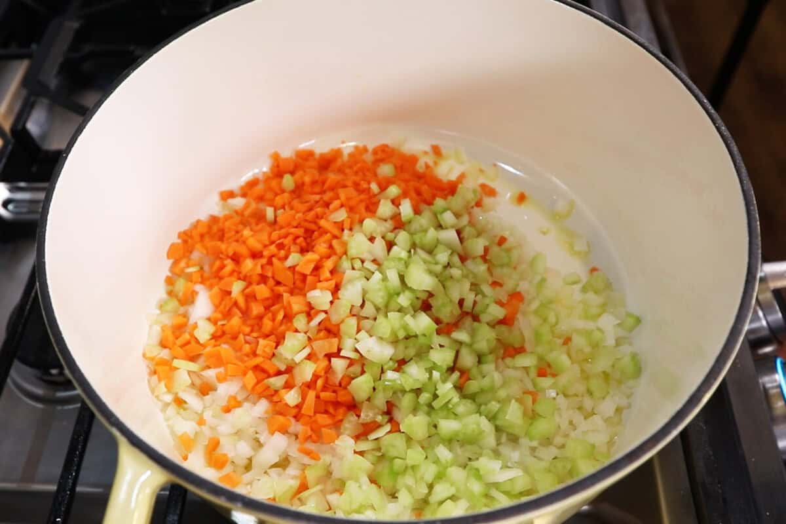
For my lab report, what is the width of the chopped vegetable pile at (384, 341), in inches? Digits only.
8.5

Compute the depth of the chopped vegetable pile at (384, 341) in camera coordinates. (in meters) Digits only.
0.408

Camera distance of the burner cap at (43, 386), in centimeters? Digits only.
41.7

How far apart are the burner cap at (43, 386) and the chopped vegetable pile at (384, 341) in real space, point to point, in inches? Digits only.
6.2

